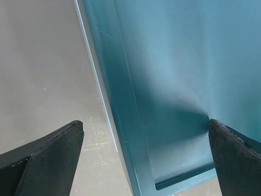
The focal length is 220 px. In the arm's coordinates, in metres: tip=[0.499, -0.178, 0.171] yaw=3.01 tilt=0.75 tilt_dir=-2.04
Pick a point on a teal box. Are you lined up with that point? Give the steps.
Teal box: at (195, 75)
Going straight down, the gripper lands at: (144, 124)
Gap right in the picture ≈ 0.032 m
Gap up in the picture ≈ 0.034 m
Picture right, in the arm's axes = (cos(yaw), sin(yaw)) = (cos(3.01), sin(3.01)) = (-0.991, 0.131)
Picture up, in the arm's axes = (-sin(yaw), cos(yaw)) = (-0.131, -0.991)
Move = gap right × picture right + gap up × picture up = 0.032 × (-0.991, 0.131) + 0.034 × (-0.131, -0.991) = (-0.036, -0.030) m
Target = tip + move = (0.499, -0.178) + (-0.036, -0.030) = (0.463, -0.208) m
Distance to move = √((-0.036)² + (-0.030)²) = 0.047 m
Lined up (within 0.02 m)? 0.047 ≥ 0.02, so no
